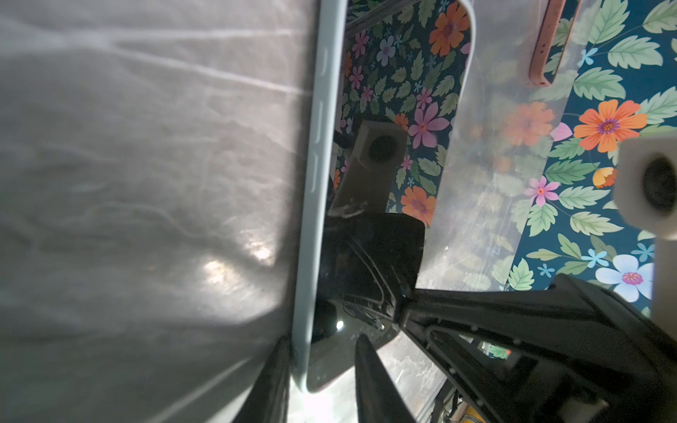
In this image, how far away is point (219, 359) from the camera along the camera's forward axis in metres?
0.08

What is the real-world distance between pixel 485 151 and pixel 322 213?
0.19 meters

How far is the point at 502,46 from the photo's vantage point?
6.46 inches

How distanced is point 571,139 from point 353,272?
2.154 feet

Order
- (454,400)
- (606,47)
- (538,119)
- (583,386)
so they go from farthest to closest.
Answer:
(606,47) → (454,400) → (538,119) → (583,386)

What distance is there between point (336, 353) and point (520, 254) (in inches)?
26.60

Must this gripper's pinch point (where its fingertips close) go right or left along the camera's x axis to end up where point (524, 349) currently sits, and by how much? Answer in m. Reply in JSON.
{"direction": "right", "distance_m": 0.085}

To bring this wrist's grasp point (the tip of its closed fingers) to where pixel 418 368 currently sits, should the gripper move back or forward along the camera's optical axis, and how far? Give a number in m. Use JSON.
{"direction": "forward", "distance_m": 0.147}

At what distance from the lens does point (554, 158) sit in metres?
0.52

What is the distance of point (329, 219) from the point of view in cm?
9.0

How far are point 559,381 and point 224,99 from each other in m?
0.14

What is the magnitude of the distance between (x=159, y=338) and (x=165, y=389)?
0.055 feet

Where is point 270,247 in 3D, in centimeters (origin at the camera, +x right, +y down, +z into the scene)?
(-1.8, 1.0, 7.7)

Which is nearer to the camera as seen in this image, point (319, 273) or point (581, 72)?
point (319, 273)

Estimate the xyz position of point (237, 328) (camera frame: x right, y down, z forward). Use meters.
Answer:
(-0.029, 0.035, 0.077)

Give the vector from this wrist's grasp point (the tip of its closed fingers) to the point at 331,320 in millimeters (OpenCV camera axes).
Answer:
(3, -8, 8)

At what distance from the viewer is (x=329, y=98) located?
0.231 ft

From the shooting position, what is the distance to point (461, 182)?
0.18 m

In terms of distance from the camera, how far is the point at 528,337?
0.313ft

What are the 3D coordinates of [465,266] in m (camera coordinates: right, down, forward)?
(0.156, 0.054, 0.261)

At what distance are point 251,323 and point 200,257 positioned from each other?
0.101 ft

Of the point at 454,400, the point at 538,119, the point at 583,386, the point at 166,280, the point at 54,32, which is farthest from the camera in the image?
the point at 454,400

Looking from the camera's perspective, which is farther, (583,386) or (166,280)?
(583,386)

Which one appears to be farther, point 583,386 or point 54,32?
point 583,386

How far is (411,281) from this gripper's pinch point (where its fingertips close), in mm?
56

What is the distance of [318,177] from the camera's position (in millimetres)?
77

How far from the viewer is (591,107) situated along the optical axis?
466 millimetres
